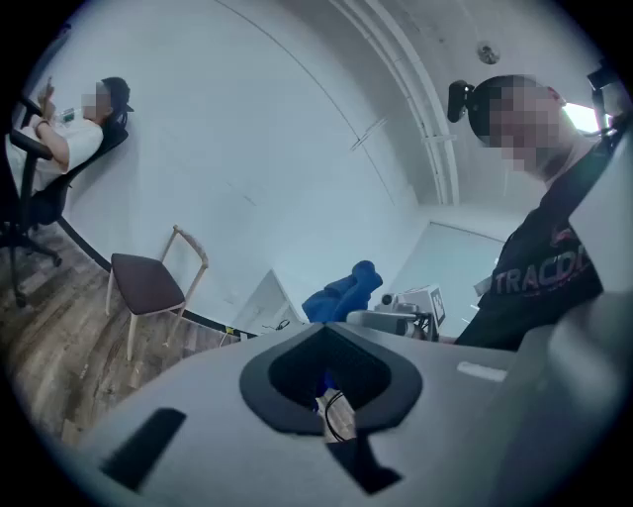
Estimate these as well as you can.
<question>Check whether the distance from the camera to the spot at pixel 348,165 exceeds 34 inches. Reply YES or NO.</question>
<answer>YES</answer>
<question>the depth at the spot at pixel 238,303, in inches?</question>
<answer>44.1</answer>
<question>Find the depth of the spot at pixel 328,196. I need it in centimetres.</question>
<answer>125.9</answer>
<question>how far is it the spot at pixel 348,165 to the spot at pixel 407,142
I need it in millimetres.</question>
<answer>1235</answer>
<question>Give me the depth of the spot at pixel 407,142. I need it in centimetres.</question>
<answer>159.9</answer>
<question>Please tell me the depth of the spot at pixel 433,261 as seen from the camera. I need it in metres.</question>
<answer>1.550</answer>
